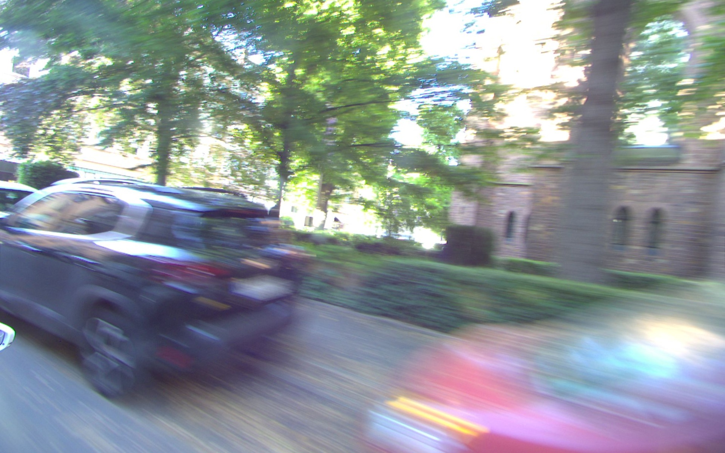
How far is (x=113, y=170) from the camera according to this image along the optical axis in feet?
94.5

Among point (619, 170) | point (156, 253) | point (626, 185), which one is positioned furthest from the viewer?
point (626, 185)

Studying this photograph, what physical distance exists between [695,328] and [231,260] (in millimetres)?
2872

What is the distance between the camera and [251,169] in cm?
1572

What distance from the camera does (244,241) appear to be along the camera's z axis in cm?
325

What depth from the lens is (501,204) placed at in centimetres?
2161

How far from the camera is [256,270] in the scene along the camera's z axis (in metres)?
3.20

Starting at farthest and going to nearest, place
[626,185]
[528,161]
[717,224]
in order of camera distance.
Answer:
[626,185]
[717,224]
[528,161]

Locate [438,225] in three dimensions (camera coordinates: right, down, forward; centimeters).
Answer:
(214, -29, 1063)

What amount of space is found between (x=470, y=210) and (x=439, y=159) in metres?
13.3

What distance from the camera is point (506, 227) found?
70.8 ft

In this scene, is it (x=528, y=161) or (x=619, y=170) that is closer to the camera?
(x=619, y=170)

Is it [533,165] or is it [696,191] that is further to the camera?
[696,191]

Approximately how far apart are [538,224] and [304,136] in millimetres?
12901

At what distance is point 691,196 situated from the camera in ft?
44.5

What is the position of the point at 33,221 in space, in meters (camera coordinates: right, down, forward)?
(-3.44, -0.16, 3.88)

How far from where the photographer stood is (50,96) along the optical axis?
976 centimetres

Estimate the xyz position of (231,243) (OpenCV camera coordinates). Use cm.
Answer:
(-111, 5, 312)

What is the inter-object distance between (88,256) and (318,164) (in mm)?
4232

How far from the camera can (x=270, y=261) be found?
3.46 meters

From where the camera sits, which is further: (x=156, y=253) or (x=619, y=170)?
(x=619, y=170)

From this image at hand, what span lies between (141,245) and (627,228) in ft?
56.0

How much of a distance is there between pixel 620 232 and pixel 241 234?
16.3 m
